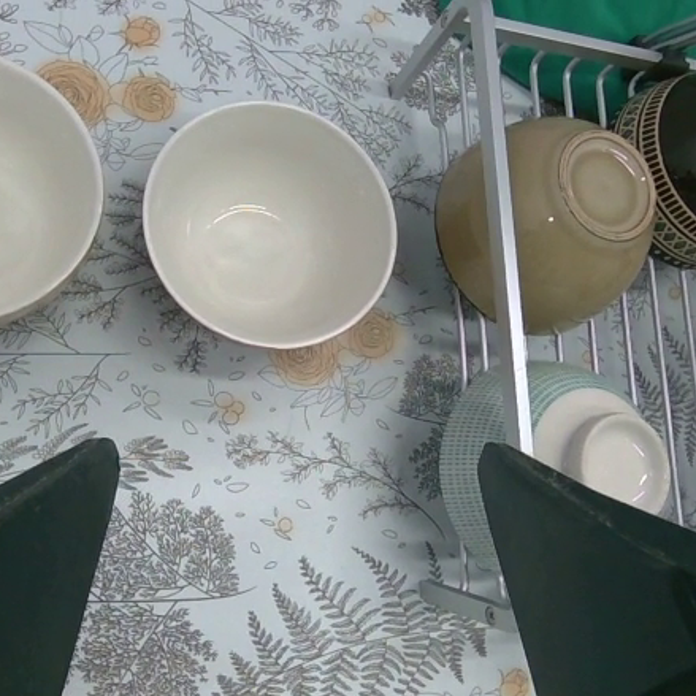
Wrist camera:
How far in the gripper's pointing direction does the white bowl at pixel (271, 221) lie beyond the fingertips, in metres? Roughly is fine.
0.20m.
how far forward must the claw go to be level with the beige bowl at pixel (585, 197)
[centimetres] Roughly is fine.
16cm.
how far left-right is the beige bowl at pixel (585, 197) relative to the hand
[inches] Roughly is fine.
Right by 5in.
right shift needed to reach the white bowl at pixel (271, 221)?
No.
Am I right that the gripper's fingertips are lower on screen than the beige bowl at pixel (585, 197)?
Yes.
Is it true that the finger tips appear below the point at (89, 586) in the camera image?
No.
